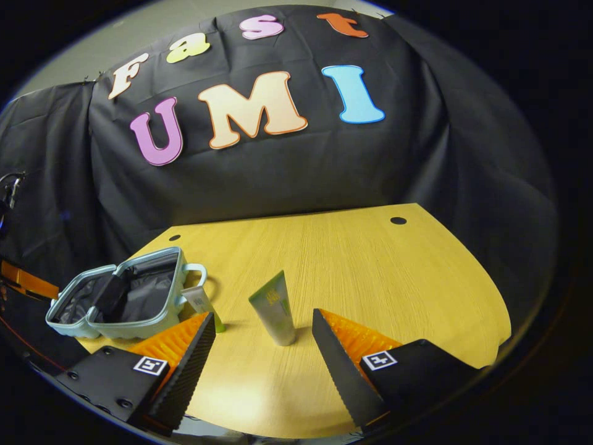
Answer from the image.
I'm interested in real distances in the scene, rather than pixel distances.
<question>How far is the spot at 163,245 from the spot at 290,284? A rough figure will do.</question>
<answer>59 centimeters</answer>
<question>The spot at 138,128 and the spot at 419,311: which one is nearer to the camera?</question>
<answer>The spot at 419,311</answer>
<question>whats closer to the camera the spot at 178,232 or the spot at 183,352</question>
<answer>The spot at 183,352</answer>
